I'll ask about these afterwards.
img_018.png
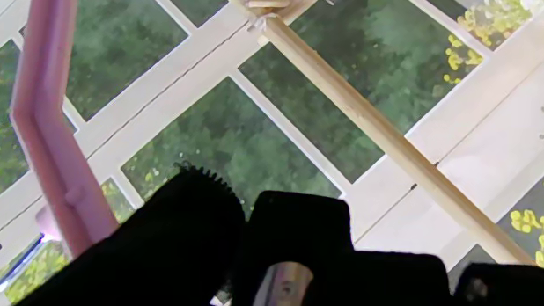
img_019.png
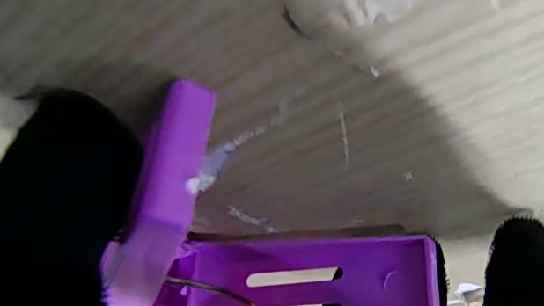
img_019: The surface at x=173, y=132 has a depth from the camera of 9cm.
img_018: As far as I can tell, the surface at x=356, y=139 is 54cm from the camera.
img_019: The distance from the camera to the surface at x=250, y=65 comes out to 9cm.
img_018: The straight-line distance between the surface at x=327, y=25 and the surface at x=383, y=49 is 8cm.
